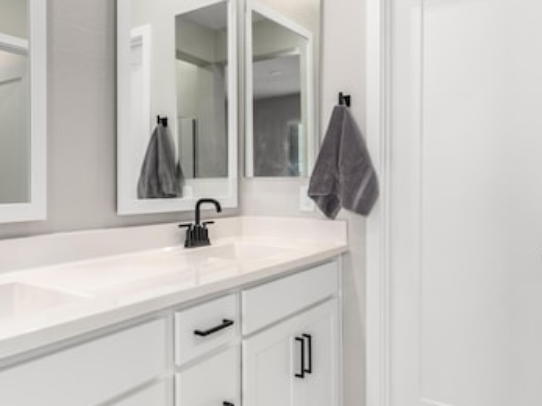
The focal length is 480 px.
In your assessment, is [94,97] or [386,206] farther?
[386,206]

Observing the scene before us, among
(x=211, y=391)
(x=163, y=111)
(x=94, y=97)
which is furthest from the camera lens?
(x=163, y=111)

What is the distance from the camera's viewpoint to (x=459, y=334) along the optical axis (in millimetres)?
1996

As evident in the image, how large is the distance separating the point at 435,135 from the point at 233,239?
0.97 m

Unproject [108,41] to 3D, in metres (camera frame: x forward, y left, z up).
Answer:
(1.60, 0.58, 0.57)

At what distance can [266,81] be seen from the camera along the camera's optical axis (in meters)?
2.26

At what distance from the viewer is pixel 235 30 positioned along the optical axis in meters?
2.28

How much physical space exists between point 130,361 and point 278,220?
4.30 ft

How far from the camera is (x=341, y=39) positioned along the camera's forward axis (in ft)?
6.83

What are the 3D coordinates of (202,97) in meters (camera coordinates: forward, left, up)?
(2.07, 0.31, 0.47)

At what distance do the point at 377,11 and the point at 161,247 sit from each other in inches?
51.3

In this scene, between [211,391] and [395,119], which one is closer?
[211,391]

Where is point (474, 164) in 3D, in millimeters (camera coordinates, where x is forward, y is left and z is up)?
(1945, -767, 152)

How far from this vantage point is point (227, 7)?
2.23m

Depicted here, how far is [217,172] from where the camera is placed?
7.14 ft

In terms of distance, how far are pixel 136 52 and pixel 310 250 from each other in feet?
3.23

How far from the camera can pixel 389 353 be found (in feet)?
6.92

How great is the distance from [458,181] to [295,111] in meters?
0.73

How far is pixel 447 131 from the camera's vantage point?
1981mm

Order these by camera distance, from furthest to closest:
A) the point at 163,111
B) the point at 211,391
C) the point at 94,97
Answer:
the point at 163,111
the point at 94,97
the point at 211,391

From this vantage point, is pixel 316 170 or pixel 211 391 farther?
pixel 316 170

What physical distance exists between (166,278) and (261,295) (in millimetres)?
344

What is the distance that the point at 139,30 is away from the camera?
171cm
